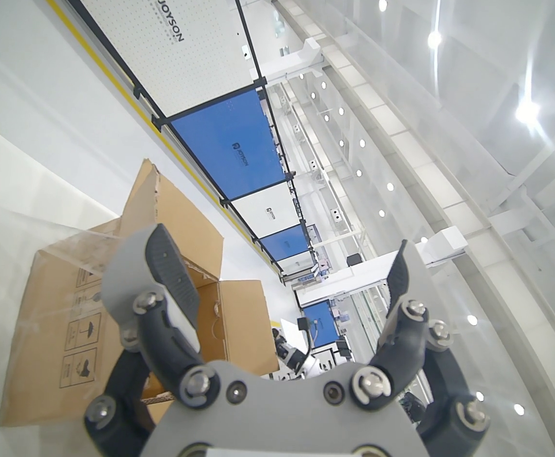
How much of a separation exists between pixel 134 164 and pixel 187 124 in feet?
3.165

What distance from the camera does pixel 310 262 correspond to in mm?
6477

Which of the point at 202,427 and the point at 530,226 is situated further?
the point at 530,226

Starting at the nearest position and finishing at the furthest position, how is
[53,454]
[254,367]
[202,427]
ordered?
1. [202,427]
2. [53,454]
3. [254,367]

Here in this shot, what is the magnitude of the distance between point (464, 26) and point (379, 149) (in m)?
3.204

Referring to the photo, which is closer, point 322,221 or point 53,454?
point 53,454

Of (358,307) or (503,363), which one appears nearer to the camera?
(503,363)

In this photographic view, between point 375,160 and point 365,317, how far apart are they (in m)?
4.802

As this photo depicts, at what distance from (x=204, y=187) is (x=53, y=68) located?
6.371 feet

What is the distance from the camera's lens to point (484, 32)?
3.564m

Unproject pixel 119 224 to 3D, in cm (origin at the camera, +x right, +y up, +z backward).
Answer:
(-21.9, 0.5, -32.0)

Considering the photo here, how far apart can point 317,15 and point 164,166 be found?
8.178 meters

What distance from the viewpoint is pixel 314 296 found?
6654 millimetres

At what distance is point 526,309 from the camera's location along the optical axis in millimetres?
3892

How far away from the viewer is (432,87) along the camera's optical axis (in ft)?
16.356

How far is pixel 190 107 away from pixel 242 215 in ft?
6.693

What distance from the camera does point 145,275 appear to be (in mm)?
85

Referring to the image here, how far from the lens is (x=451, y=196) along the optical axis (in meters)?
5.230

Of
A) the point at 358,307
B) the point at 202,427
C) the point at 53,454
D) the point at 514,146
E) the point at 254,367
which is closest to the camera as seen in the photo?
the point at 202,427

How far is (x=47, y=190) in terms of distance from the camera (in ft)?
1.308

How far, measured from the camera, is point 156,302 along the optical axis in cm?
7.9

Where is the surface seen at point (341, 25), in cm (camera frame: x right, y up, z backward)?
(188.3, 604.4, -653.5)

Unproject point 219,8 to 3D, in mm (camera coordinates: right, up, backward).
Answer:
(-461, 1723, -1737)
